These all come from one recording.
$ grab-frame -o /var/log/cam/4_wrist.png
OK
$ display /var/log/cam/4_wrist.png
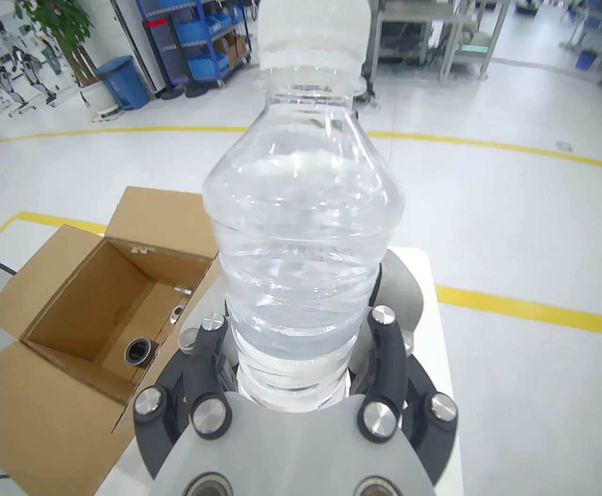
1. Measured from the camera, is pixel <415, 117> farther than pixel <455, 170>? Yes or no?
yes
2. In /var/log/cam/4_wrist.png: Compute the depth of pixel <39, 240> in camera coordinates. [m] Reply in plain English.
It's 1.59 m away.
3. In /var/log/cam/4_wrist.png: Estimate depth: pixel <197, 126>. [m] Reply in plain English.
It's about 2.45 m away.
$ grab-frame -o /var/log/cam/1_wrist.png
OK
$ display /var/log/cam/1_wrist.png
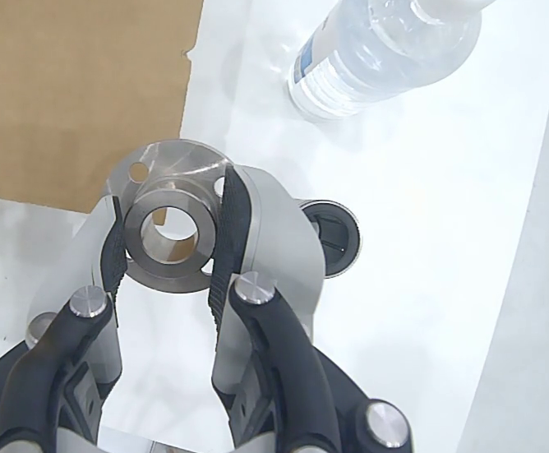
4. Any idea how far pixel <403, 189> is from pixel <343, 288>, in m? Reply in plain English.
It's about 0.09 m.
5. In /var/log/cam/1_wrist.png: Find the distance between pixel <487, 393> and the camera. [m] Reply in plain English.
The camera is 1.04 m from pixel <487, 393>.
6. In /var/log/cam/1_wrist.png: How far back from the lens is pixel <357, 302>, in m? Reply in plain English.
Its depth is about 0.36 m.
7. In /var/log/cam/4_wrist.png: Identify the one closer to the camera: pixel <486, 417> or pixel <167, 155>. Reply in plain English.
Going with pixel <486, 417>.
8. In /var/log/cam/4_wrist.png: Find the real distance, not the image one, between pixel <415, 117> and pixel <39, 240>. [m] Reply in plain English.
My estimate is 3.32 m.
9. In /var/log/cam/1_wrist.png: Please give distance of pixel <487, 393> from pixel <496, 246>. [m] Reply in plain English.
Around 0.80 m, point to point.
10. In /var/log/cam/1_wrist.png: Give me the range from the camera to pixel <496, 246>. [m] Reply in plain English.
About 0.37 m from the camera.
